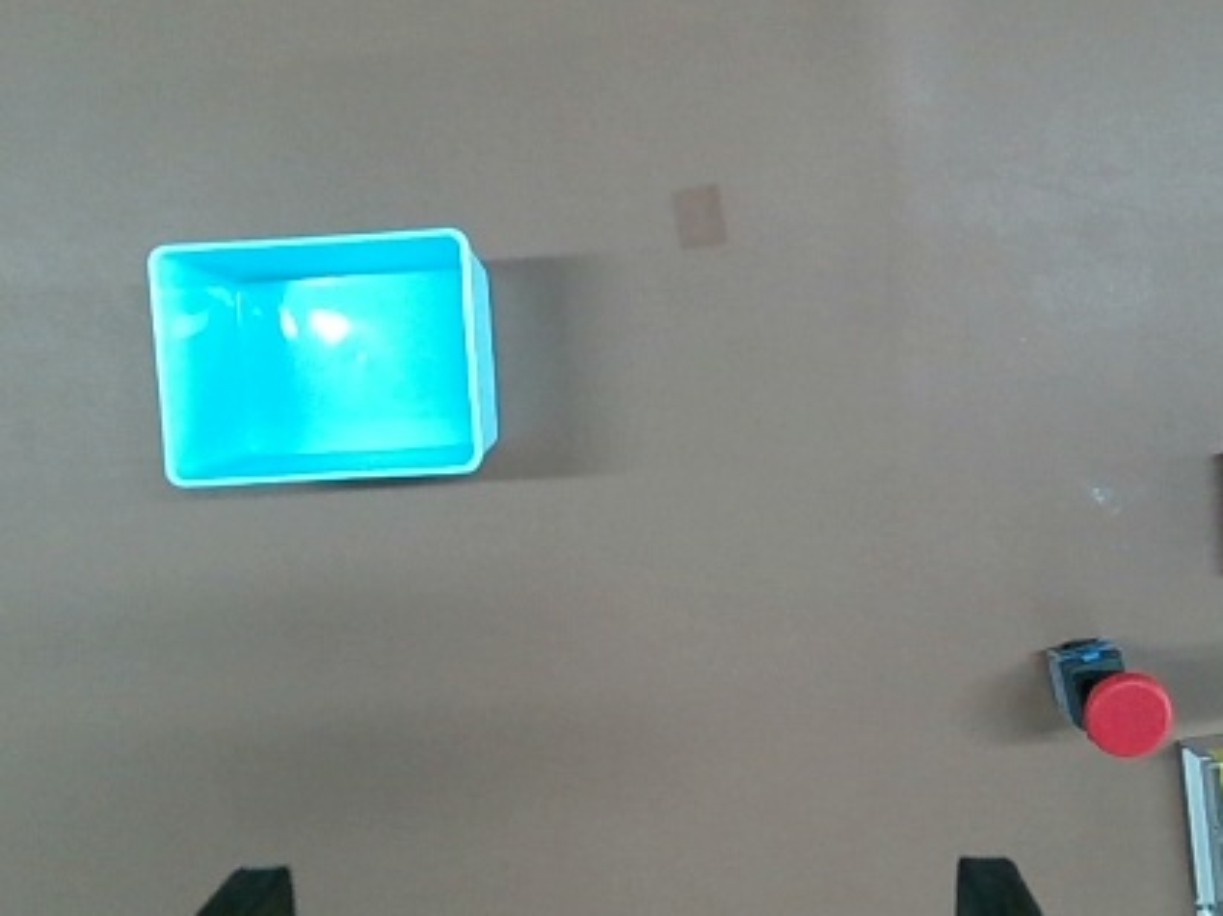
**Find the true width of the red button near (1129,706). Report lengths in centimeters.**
around 3.8 cm

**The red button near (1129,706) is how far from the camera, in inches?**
around 19.5 in

